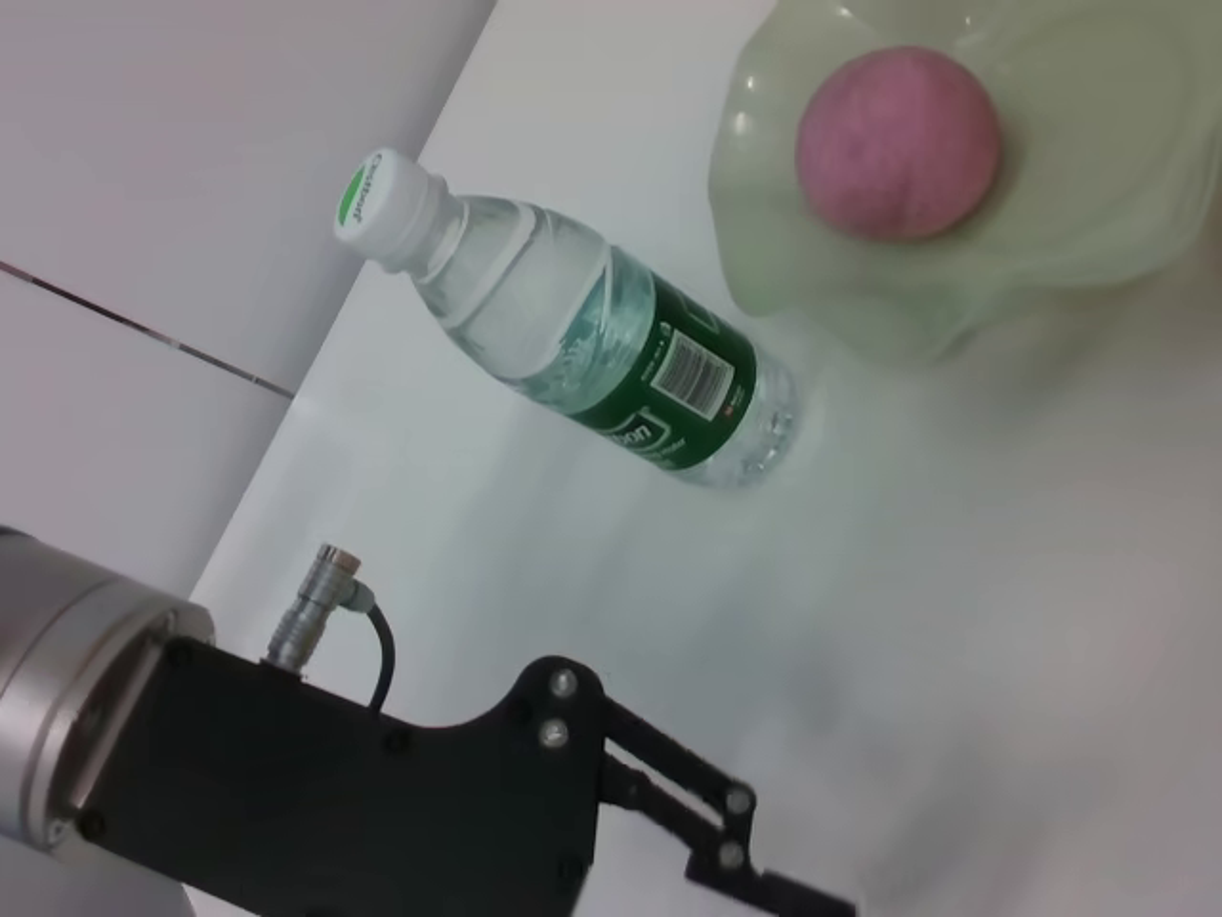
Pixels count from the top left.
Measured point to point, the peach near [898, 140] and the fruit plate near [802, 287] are 5.5 cm apart.
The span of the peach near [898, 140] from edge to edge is 6.7 cm.
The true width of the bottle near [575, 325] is 5.8 cm.
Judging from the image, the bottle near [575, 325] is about 18.0 cm long.
